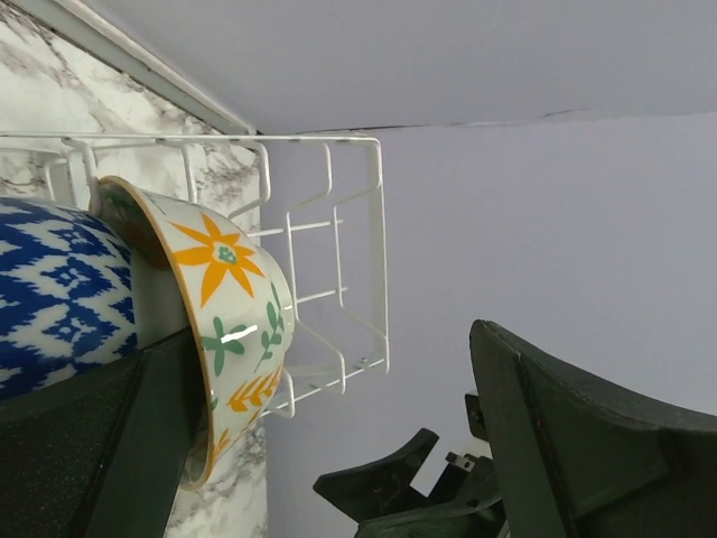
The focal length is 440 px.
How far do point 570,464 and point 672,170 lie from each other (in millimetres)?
642

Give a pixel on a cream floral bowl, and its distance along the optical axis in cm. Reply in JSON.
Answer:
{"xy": [230, 303], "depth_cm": 13.7}

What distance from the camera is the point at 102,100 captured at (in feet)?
1.059

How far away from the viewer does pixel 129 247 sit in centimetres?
14.0

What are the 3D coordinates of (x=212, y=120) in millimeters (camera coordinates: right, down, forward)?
(-174, -179, 506)

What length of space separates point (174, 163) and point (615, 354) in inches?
23.18

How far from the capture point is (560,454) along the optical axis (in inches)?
3.28

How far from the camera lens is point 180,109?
0.440 m

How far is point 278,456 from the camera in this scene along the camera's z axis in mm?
661

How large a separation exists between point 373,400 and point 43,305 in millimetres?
589

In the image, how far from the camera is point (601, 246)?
0.591m

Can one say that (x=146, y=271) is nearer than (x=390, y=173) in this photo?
Yes

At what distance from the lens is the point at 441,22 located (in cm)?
36.3

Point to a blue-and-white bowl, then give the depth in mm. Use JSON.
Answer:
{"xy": [56, 293], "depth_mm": 108}

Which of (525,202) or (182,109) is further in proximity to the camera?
(525,202)

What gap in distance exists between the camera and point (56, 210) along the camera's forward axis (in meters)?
0.128

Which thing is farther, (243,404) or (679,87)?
(679,87)

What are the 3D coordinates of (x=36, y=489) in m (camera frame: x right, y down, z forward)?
(-0.051, 0.033, 0.068)

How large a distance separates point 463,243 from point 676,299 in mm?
286
